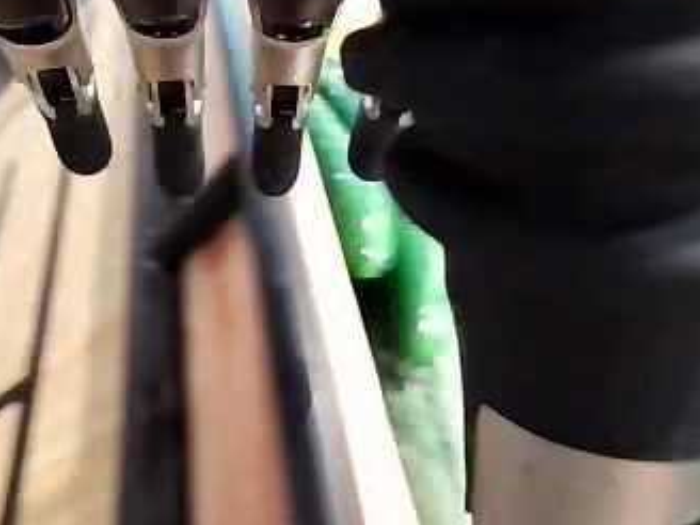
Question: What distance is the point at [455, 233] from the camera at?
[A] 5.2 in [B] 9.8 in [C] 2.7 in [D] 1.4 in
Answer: C

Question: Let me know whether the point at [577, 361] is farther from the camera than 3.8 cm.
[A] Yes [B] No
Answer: A

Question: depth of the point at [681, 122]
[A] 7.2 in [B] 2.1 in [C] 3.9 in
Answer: B

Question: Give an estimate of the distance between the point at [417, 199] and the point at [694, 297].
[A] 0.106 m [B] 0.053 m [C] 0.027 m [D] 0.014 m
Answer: C

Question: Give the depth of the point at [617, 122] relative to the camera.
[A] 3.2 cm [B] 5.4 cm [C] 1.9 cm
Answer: B

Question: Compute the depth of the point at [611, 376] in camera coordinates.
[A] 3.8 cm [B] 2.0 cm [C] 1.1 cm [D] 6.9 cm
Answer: D

